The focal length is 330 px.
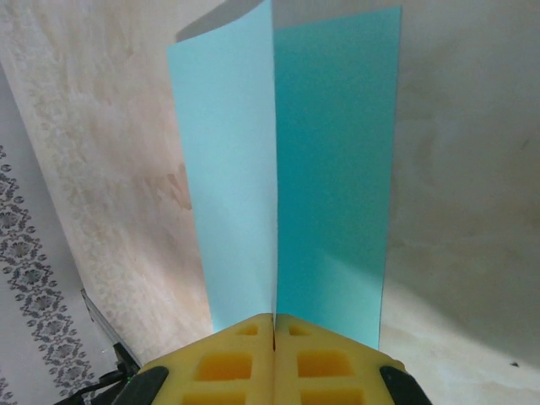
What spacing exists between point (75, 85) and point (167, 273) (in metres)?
0.166

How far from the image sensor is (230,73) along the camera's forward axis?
0.386ft

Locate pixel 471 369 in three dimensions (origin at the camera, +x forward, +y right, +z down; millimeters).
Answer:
(87, 53, 43)

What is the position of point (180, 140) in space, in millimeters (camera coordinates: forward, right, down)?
(162, -44, -32)

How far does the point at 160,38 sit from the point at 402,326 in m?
0.149

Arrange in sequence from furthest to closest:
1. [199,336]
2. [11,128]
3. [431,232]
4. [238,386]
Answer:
1. [11,128]
2. [199,336]
3. [431,232]
4. [238,386]

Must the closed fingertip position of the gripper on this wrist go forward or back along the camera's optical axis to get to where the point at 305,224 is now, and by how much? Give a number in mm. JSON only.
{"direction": "forward", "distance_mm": 21}

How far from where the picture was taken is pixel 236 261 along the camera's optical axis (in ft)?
0.519

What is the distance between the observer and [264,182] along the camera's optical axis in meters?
0.123

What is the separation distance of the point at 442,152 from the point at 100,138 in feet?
0.832

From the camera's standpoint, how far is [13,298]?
613mm

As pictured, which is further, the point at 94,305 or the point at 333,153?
the point at 94,305

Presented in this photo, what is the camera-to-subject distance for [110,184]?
278 millimetres

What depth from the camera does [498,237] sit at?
0.072 m

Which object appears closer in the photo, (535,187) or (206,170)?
(535,187)

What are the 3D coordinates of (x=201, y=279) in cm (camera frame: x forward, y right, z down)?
(20.0, -4.1, 4.4)

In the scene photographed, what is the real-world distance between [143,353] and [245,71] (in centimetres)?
40.5

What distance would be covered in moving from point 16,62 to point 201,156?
0.416 metres

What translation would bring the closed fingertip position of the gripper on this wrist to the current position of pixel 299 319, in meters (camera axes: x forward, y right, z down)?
(-0.008, 0.007, -0.006)

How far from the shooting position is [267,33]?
10.0 cm

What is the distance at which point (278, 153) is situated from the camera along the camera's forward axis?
0.371ft

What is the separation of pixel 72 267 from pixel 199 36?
69.0 cm

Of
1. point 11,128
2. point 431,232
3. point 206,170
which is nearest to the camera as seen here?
point 431,232

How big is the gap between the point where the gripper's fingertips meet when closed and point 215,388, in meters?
0.037

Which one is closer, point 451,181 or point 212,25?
point 451,181

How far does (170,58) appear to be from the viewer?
0.476ft

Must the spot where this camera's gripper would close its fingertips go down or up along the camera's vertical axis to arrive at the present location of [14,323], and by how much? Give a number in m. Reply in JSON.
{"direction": "down", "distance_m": 0.187}
